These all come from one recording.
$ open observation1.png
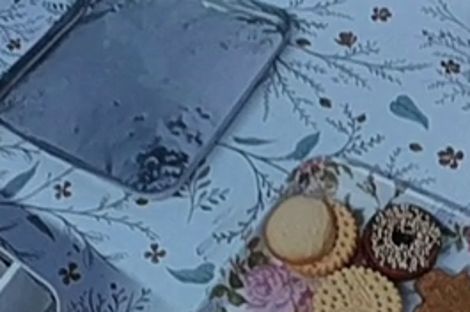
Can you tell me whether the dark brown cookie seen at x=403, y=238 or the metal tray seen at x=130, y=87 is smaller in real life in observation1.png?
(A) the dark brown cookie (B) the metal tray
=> (A) the dark brown cookie
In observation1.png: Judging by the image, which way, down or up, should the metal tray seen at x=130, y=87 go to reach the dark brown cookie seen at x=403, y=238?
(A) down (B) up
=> (A) down
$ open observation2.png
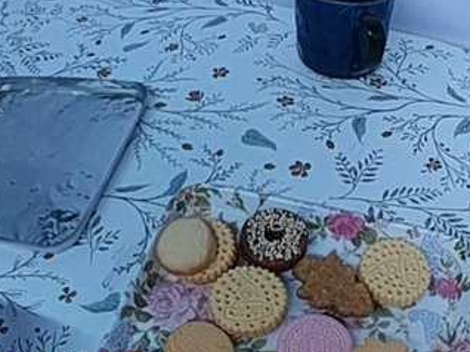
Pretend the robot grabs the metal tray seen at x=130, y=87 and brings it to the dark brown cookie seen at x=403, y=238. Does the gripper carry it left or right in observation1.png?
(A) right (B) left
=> (A) right
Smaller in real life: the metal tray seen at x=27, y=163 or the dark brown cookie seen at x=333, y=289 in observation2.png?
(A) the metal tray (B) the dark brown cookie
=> (B) the dark brown cookie
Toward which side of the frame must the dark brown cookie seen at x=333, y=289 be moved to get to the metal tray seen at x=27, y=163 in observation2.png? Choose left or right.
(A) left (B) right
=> (A) left
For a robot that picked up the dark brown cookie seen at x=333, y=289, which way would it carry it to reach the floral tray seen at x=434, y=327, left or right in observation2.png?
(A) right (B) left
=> (A) right
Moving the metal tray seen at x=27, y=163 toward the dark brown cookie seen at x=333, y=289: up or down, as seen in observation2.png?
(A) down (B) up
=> (A) down
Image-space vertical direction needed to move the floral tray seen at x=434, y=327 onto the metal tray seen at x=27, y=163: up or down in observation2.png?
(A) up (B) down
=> (A) up
